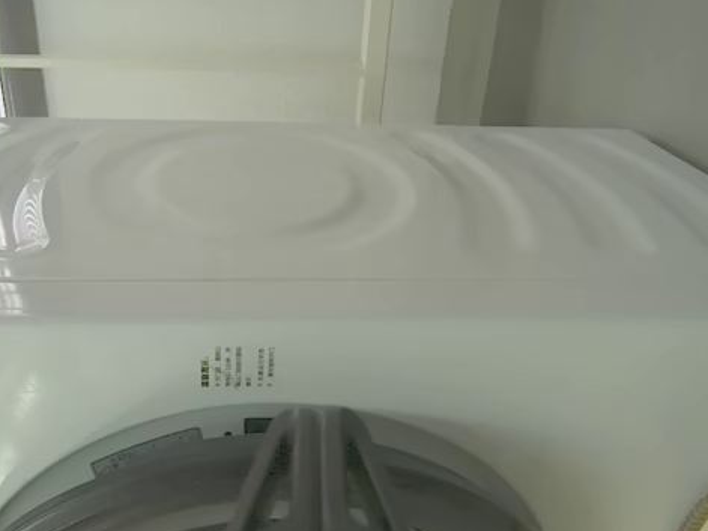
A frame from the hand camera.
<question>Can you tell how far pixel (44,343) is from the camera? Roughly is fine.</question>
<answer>43 cm</answer>
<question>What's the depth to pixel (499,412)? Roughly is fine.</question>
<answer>51 cm</answer>
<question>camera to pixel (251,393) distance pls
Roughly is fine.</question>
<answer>47 cm</answer>
